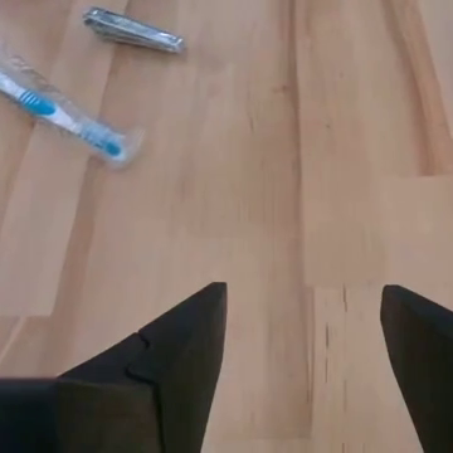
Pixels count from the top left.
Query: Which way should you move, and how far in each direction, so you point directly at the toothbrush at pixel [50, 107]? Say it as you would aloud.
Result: Six inches to the left, one inch up.
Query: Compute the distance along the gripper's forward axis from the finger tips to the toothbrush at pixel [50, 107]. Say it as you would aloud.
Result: Eight inches.
